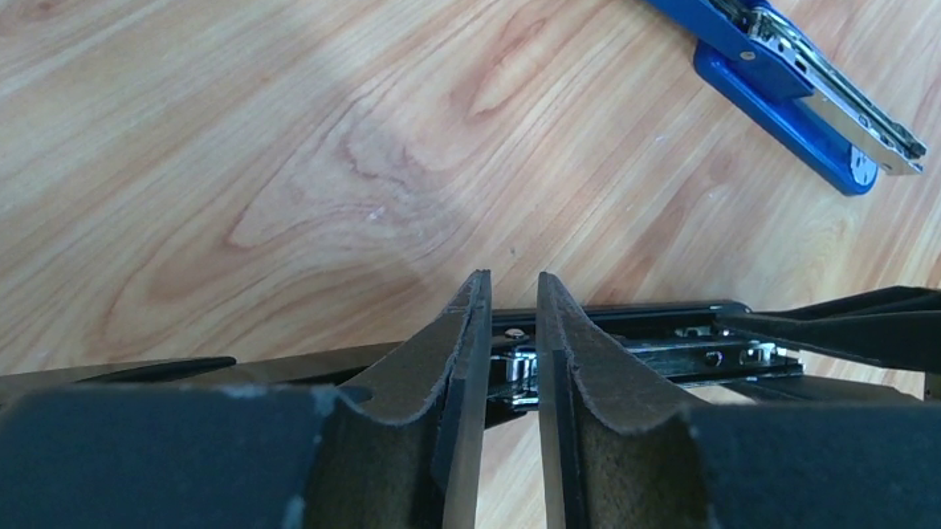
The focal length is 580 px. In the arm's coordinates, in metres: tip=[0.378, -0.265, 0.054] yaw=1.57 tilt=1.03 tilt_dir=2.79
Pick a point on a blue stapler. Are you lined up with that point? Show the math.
Blue stapler: at (758, 58)
Spot straight below the gripper: (445, 274)
Gap right in the picture ≈ 0.129 m
Gap up in the picture ≈ 0.087 m
Picture right, in the arm's axes = (cos(yaw), sin(yaw)) = (cos(1.57), sin(1.57)) = (0.001, 1.000)
Picture up, in the arm's axes = (-sin(yaw), cos(yaw)) = (-1.000, 0.001)
Move = gap right · picture right + gap up · picture up = 0.129 · (0.001, 1.000) + 0.087 · (-1.000, 0.001) = (-0.087, 0.129) m
Goal = tip + move = (0.378, -0.265) + (-0.087, 0.129) = (0.291, -0.136) m
Length of the move = √((-0.087)² + 0.129²) = 0.156 m
Lined up (within 0.02 m)? 0.156 ≥ 0.02, so no
